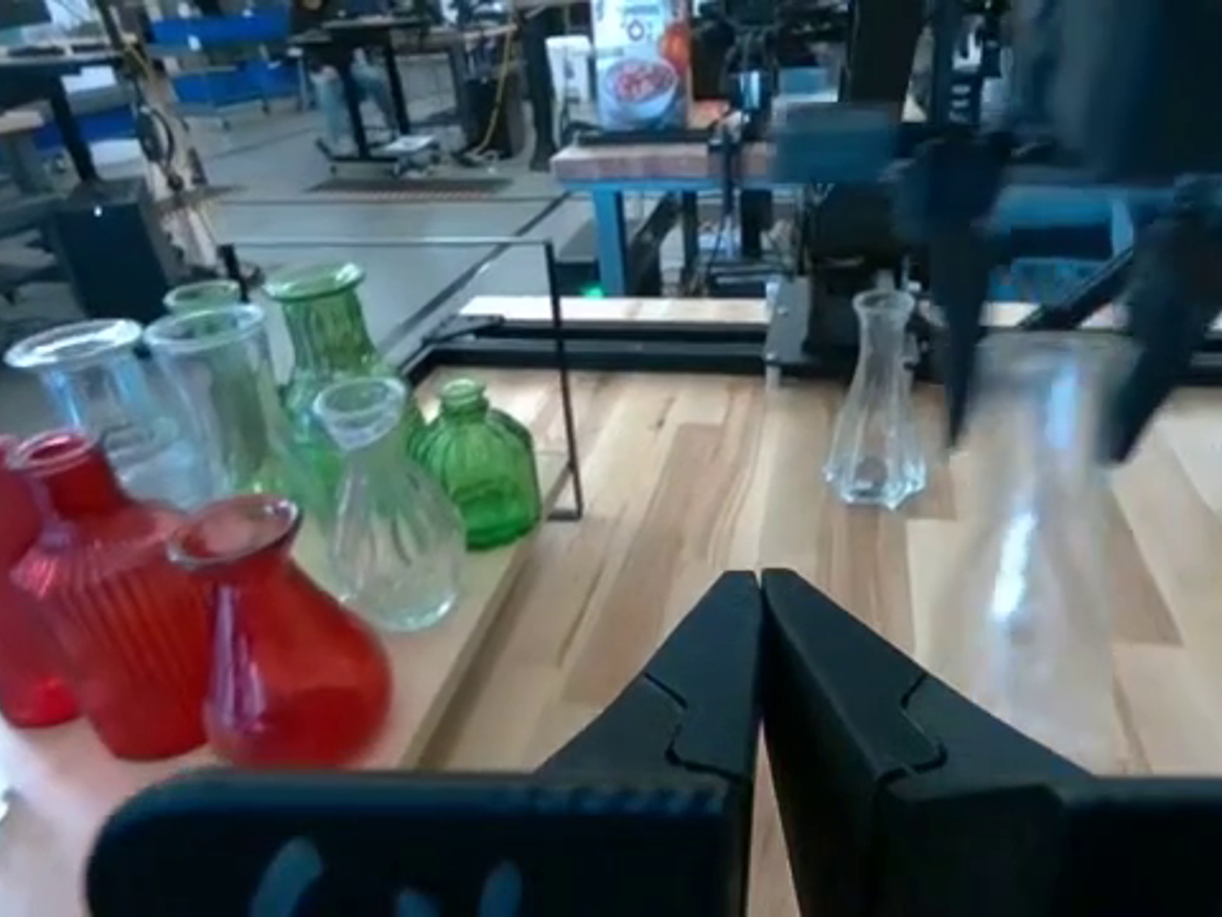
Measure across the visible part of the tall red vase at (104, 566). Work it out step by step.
Real size: about 12.9 cm
Edge pixels: (61, 431), (164, 754)
Size in pixels = sqrt((164 - 61)^2 + (754 - 431)^2) = 339 px
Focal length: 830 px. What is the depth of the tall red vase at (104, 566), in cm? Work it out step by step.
Depth = focal length * real size / size in pixels = 830 * 12.9 / 339 = 31.6 cm
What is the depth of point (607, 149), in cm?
176.9
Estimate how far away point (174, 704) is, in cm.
31.5
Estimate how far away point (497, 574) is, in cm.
41.8
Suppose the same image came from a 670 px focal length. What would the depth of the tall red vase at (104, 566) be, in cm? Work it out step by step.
Depth = focal length * real size / size in pixels = 670 * 12.9 / 339 = 25.5 cm
